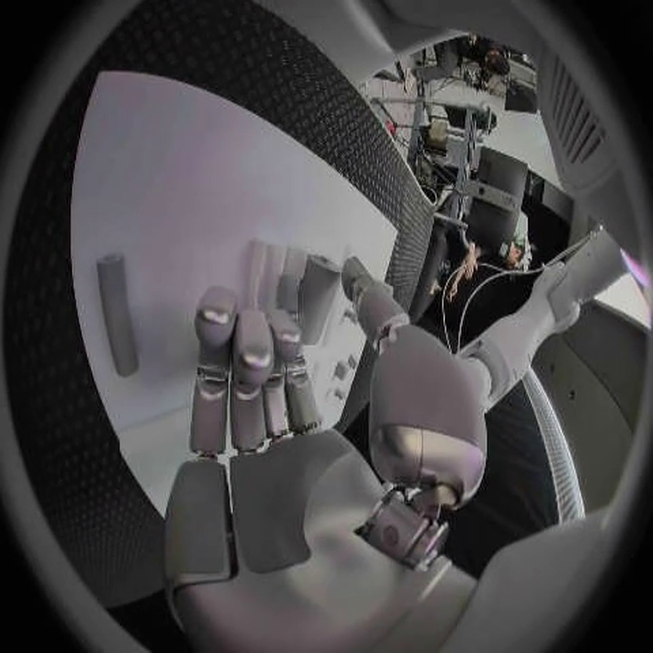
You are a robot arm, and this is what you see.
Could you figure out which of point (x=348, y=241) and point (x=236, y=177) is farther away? Point (x=348, y=241)
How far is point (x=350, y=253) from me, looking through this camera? 20.5cm
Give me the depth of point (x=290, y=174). 11.4cm
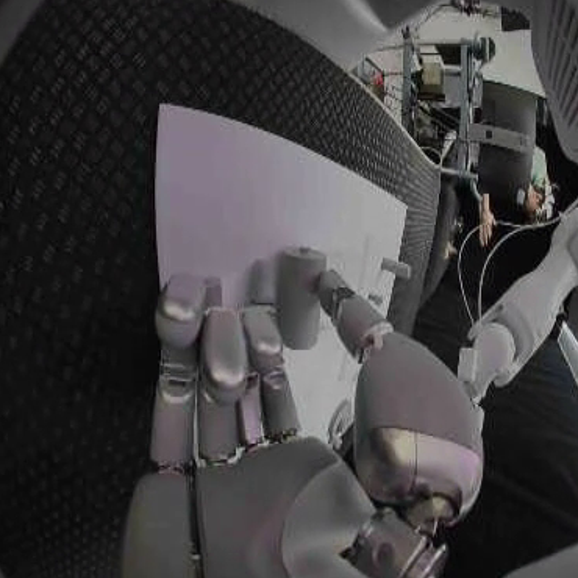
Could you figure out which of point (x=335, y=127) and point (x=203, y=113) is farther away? Point (x=335, y=127)
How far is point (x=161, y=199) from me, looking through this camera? 9.1cm
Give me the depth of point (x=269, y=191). 13.5cm
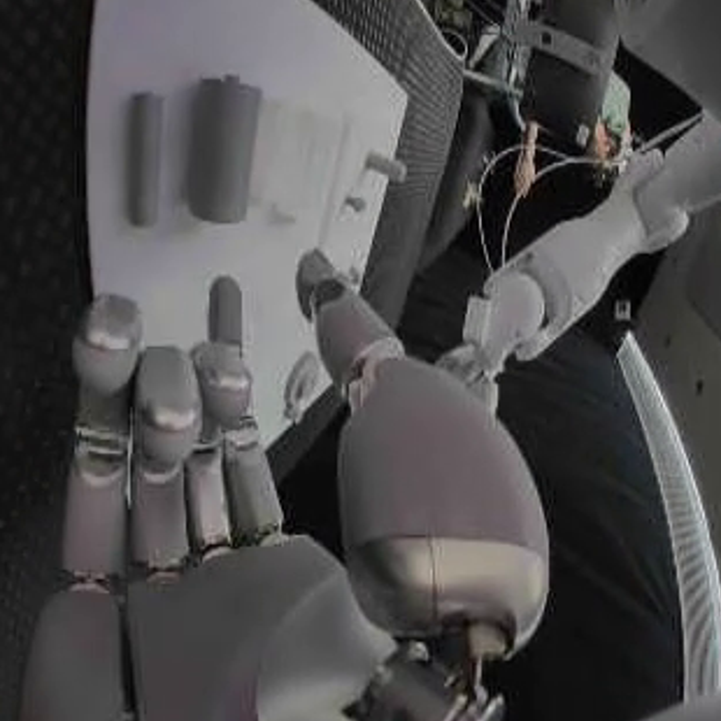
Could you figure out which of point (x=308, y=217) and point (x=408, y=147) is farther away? Point (x=408, y=147)
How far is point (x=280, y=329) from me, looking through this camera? 29.7cm
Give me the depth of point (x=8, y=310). 7.3cm
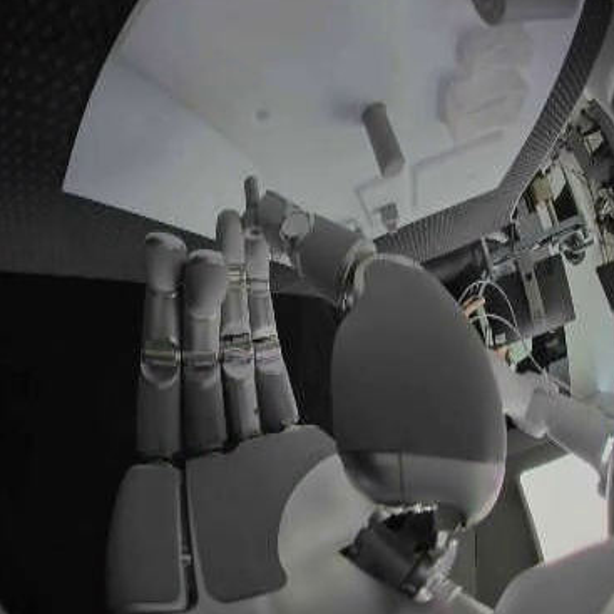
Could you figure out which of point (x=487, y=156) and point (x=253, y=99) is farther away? Point (x=487, y=156)
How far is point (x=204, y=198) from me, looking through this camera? 17.4cm
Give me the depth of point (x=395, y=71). 10.1cm
